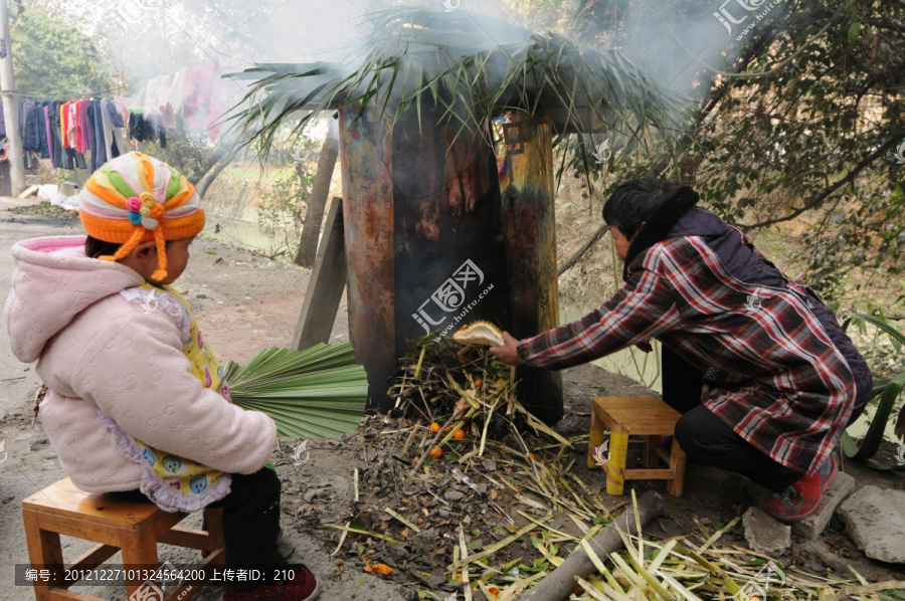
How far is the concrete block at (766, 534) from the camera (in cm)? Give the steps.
Edges: (744, 531), (790, 531)
Actual span ≈ 19.1 cm
Span in pixels = 790 - 744 = 46 px
Focal length ≈ 640 px
Distance from the camera = focal length * actual span / span in pixels = 640 * 19.1 / 46 = 265.7 cm
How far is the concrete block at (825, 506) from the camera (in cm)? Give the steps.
Edges: (853, 477), (800, 536)
Actual span ≈ 34.3 cm
Span in pixels = sqrt((853 - 800)^2 + (536 - 477)^2) = 79 px
Distance from the camera = focal length * actual span / span in pixels = 640 * 34.3 / 79 = 277.9 cm
